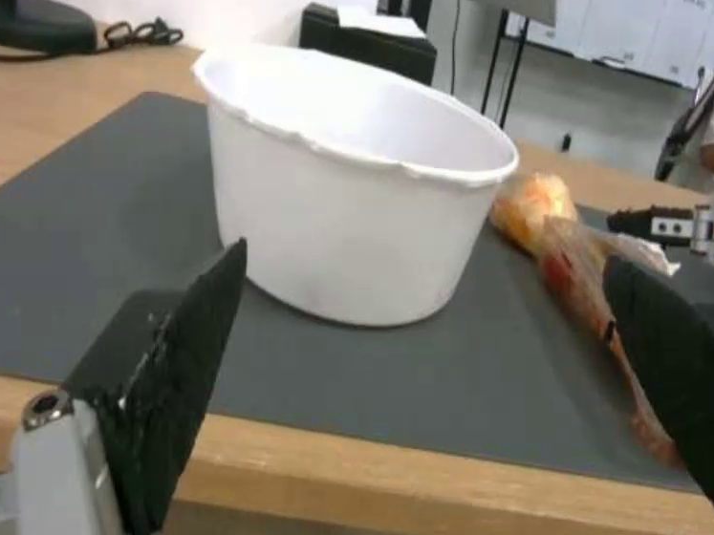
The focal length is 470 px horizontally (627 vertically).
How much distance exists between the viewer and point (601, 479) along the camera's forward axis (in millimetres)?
254

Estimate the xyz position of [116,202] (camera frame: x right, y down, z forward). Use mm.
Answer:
(-183, -37, 365)

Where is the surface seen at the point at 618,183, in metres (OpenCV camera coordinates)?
(0.449, -0.108, 0.766)

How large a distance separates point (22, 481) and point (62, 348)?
0.688ft

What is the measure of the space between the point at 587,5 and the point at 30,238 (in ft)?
9.654

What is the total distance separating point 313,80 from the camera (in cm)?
43.3

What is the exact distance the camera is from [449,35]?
271.5 centimetres

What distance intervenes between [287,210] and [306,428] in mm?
94

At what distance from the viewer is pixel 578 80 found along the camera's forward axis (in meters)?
2.843

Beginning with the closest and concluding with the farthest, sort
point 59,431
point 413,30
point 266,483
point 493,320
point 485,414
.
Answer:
point 59,431 → point 266,483 → point 485,414 → point 493,320 → point 413,30

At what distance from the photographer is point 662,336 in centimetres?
9.9

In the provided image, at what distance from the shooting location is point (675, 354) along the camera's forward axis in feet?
0.312

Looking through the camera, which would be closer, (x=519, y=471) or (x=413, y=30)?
(x=519, y=471)

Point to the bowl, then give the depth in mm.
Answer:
(359, 211), 267 mm

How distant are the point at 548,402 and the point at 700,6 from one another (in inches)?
126.75

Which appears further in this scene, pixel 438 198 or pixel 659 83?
pixel 659 83

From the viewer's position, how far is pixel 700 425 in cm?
8.8

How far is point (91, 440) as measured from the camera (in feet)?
0.241
